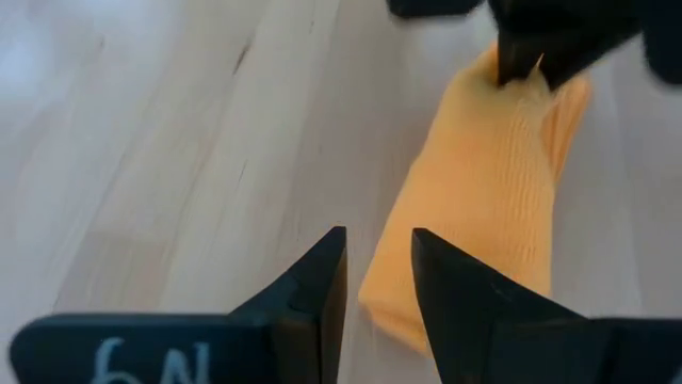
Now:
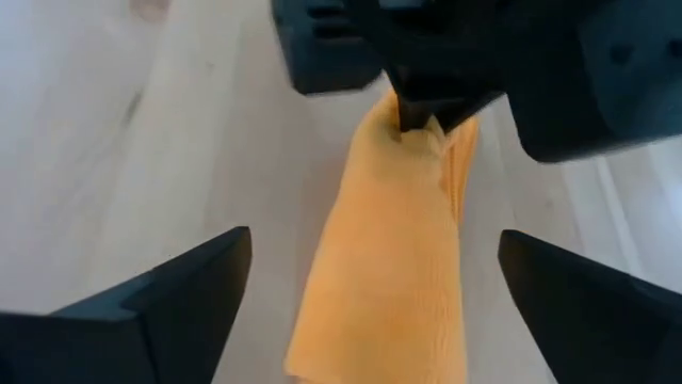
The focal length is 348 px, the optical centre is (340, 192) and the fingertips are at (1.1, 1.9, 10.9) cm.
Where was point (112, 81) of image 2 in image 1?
[225, 37]
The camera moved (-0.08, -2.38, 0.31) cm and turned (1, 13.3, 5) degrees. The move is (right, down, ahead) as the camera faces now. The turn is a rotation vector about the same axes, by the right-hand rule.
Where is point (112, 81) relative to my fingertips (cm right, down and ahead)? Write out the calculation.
Same point in image 1: (225, 37)
Lens distortion: small
With the camera's turn undone = (225, 37) rotated by (-1, -13.3, -5) degrees = (112, 42)
Shift in y = 42 - 81 = -39 px
Pixels from centre = 42 - 192 = -150 px
Depth = (focal length × move down - pixels from centre × move ahead) / shift = (348 × (-2.38) - (-150) × 0.31) / (-39) = (-828.24 - (-46.5)) / (-39) = -781.74 / (-39) = 20.0 cm
Right of the camera ≈ -13.3 cm
Down from the camera ≈ -6.5 cm
Offset = (right, down, depth) - fingertips = (-13.3, -6.5, 20.0) - (1.1, 1.9, 10.9) = (-14.4, -8.4, 9.1) cm
If I closed now, would that point be between the fingertips? no
